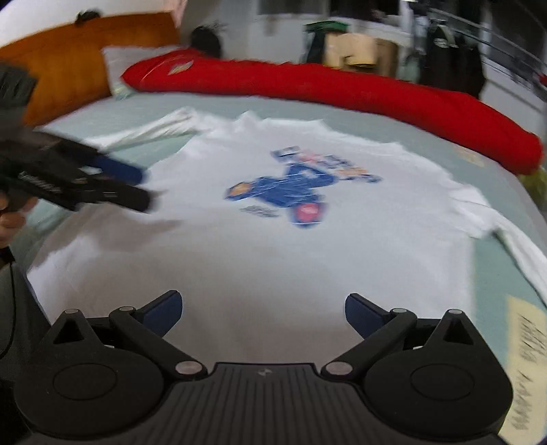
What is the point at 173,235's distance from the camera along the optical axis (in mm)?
222

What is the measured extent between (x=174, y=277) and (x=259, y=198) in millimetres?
121

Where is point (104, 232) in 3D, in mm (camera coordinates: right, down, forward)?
(-166, -4, 224)

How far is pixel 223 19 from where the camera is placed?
1.743 meters

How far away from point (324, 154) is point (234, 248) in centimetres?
22.3

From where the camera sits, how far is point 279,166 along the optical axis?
319 mm

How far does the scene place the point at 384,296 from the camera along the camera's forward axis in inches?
7.04

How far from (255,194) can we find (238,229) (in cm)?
5.8

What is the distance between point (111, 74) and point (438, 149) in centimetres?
154.6

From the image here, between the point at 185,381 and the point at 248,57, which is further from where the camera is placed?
the point at 248,57

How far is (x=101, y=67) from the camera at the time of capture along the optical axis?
985 mm

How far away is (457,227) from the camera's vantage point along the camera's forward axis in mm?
238

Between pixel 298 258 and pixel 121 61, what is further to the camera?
pixel 121 61

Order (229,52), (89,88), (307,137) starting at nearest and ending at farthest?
(307,137)
(89,88)
(229,52)

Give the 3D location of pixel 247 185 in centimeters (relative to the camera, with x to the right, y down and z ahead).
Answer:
(-2.1, -5.8, 28.3)

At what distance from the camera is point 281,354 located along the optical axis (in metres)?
0.148

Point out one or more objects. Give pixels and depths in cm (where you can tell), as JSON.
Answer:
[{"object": "white long-sleeved shirt", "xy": [274, 260], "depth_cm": 20.3}, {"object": "wooden headboard", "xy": [68, 68]}, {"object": "long red rolled blanket", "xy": [342, 89], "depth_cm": 62.9}, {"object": "pillow", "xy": [127, 65], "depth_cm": 103.3}]

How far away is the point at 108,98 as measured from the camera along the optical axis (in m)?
1.081
